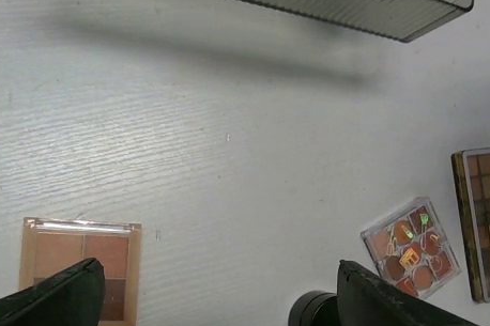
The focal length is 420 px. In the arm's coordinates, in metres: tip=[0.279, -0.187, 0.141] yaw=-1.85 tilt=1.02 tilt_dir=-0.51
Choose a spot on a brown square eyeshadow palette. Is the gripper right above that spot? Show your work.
Brown square eyeshadow palette: at (76, 248)
Where the gripper would land: (156, 265)
Error right in the picture ≈ -0.049 m
Error up in the picture ≈ 0.011 m
Picture right, in the arm's axes = (cos(yaw), sin(yaw)) = (cos(-1.85), sin(-1.85)) = (-0.276, -0.961)
Picture up, in the arm's axes = (-sin(yaw), cos(yaw)) = (0.961, -0.276)
Move = error right × picture right + error up × picture up = -0.049 × (-0.276, -0.961) + 0.011 × (0.961, -0.276) = (0.024, 0.044) m
Target = tip + move = (0.279, -0.187) + (0.024, 0.044) = (0.303, -0.143) m
Length of the move = √(0.024² + 0.044²) = 0.050 m
Lined up (within 0.02 m)? 0.050 ≥ 0.02, so no
